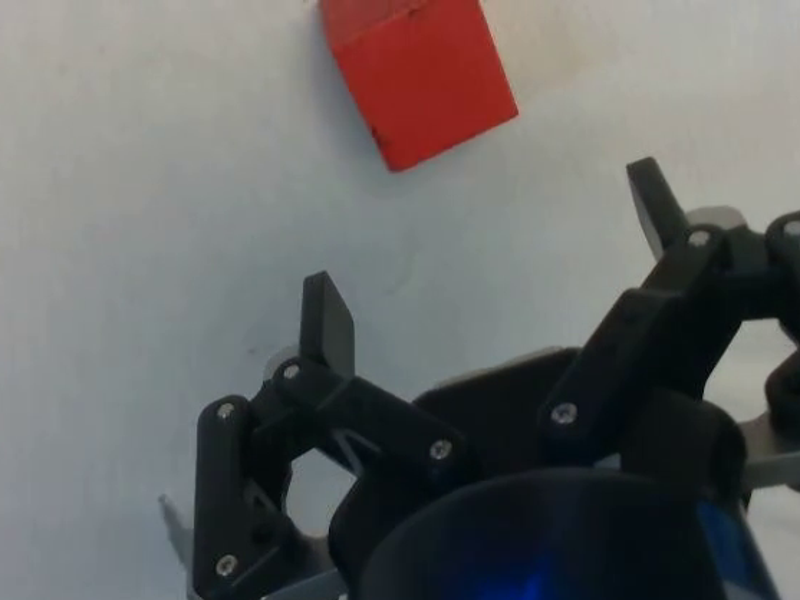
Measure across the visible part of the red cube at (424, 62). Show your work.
True span ≈ 4.9 cm
Edge pixels: (348, 90), (493, 37)
Span in the image = √((493 - 348)² + (90 - 37)²) = 154 px
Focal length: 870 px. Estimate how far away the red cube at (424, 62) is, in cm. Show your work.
Depth = focal length · true span / span in the image = 870 · 4.9 / 154 = 27.7 cm
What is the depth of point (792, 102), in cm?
35.9
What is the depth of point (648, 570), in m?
0.11
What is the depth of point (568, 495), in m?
0.12
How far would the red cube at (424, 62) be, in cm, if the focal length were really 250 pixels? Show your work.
Depth = focal length · true span / span in the image = 250 · 4.9 / 154 = 8.0 cm
